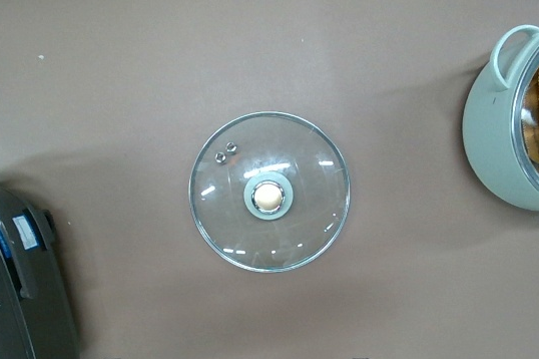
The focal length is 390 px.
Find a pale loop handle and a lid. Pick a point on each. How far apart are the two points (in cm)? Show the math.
Pale loop handle: pixel (503, 81), depth ≈ 44.7 cm
Lid: pixel (270, 186), depth ≈ 56.1 cm
Gap across the image ≈ 29.1 cm
Depth gap = 56.1 - 44.7 = 11.4 cm
Straight-line distance = √(gap across the image² + depth gap²) = √(29.1² + 11.4²) = 31.3 cm
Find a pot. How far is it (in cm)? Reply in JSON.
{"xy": [492, 123], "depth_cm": 48.2}
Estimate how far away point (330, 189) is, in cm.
58.1
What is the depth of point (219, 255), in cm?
59.7
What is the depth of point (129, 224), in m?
0.591
